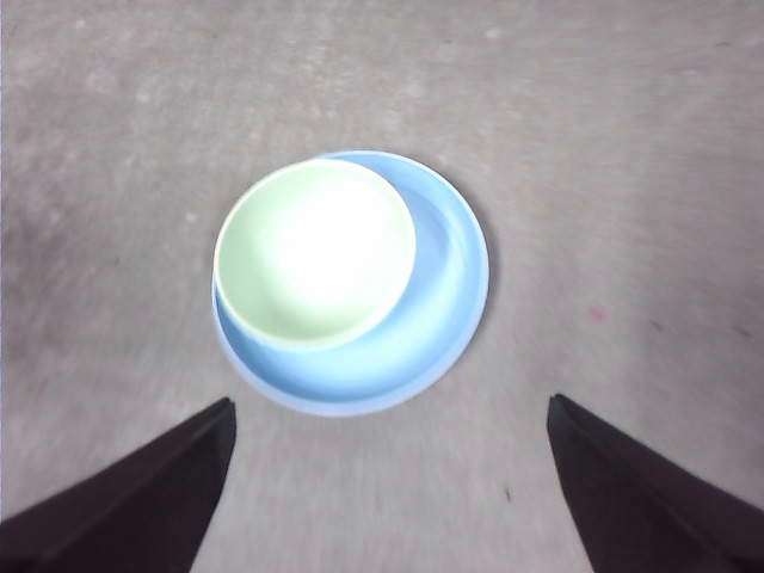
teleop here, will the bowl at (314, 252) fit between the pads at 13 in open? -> yes
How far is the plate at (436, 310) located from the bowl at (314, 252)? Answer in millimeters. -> 109 mm
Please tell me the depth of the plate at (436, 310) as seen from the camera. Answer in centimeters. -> 38.9 cm
